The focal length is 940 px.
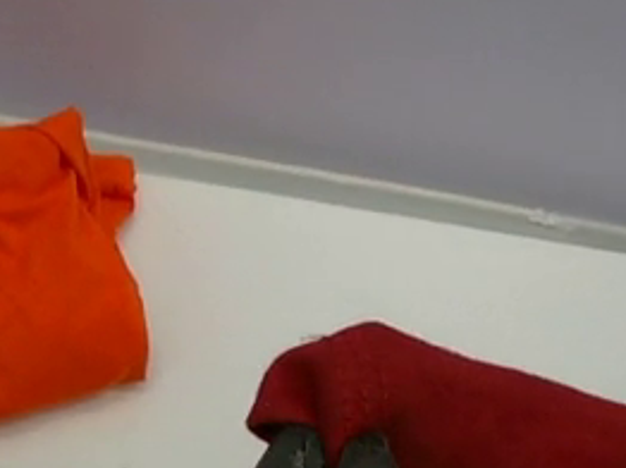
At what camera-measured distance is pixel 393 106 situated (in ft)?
2.34

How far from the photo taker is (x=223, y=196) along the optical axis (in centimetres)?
70.8

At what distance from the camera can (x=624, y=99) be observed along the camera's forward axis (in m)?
0.70

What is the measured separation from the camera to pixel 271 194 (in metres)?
0.72

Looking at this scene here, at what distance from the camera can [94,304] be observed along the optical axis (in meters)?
0.55

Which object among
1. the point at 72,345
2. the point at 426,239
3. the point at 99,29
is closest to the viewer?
the point at 72,345

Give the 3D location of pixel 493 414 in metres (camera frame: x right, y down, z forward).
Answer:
(0.033, 0.033, 0.165)

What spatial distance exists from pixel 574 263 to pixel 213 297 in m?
0.30

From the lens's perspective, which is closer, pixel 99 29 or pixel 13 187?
pixel 13 187

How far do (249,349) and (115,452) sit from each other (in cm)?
11.5

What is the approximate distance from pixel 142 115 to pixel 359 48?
0.568 feet

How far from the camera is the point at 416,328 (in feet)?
2.19

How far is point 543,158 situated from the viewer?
2.466 feet

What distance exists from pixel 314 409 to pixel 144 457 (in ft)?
1.40

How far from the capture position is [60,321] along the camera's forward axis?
53.6 centimetres

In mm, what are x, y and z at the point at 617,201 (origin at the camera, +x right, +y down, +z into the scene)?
(260, -27, 789)

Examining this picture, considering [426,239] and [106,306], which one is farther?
[426,239]

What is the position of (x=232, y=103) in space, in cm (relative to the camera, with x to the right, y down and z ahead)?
(-5.8, -9.4, 71.2)

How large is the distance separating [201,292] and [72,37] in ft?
0.64

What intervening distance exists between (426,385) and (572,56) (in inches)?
22.06

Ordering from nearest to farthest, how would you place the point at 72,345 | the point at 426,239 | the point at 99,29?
the point at 72,345, the point at 99,29, the point at 426,239

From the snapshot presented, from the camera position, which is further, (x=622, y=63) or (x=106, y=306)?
(x=622, y=63)

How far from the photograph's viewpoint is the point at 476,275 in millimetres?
715
